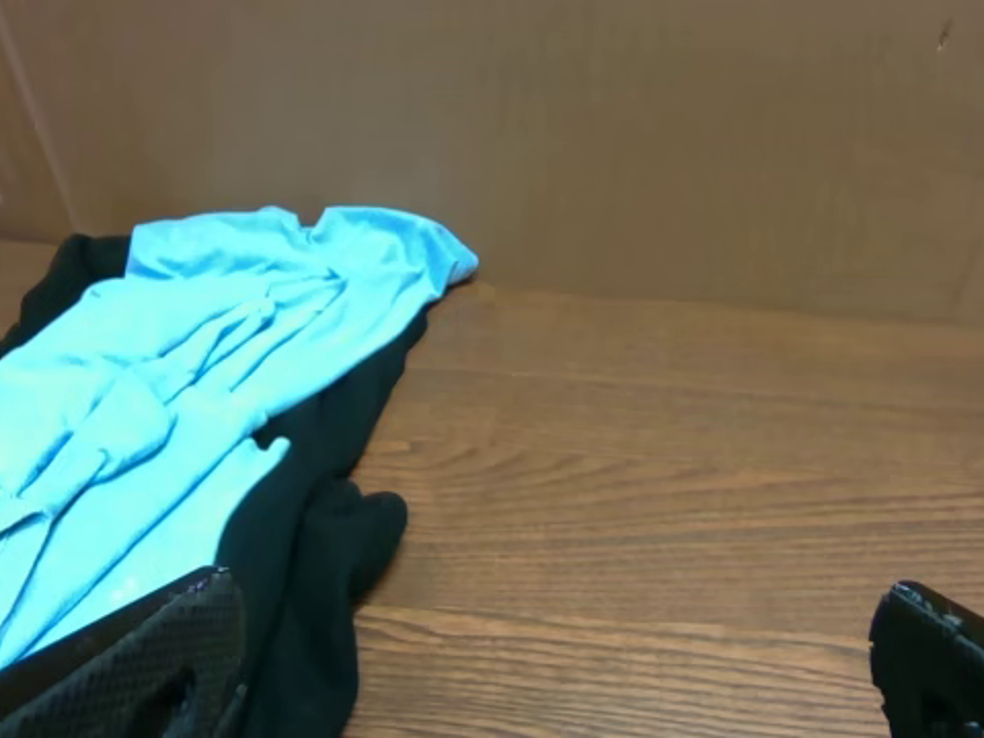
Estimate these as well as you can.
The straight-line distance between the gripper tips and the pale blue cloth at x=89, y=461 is 29.2cm.
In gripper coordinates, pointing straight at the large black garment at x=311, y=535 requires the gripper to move down.
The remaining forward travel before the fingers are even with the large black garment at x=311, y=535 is 15.0cm.
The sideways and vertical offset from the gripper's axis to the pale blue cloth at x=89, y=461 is 21.2cm to the left and 9.5cm down.
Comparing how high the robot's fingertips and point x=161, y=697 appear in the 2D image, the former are higher.
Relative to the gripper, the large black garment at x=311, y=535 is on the left.
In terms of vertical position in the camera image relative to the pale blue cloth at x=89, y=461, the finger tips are further down.
